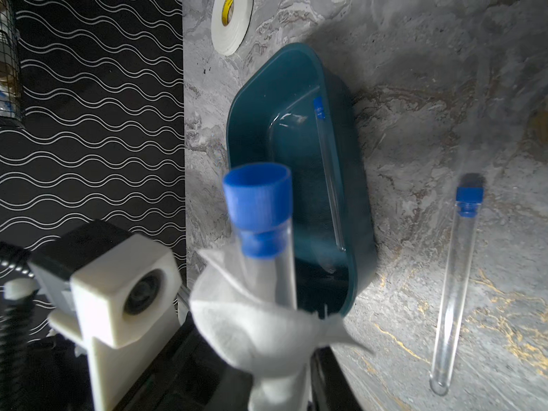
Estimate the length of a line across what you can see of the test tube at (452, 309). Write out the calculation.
Physical size: about 16.4 cm
Edges: (440, 395), (470, 187)
Apparent size = sqrt((470 - 440)^2 + (395 - 187)^2) = 210 px
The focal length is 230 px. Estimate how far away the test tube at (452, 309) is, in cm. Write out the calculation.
Depth = focal length * physical size / apparent size = 230 * 16.4 / 210 = 18.0 cm
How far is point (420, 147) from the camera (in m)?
0.20
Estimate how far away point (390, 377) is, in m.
0.23
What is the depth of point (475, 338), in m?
0.18
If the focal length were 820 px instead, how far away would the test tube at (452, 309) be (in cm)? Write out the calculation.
Depth = focal length * physical size / apparent size = 820 * 16.4 / 210 = 64.0 cm
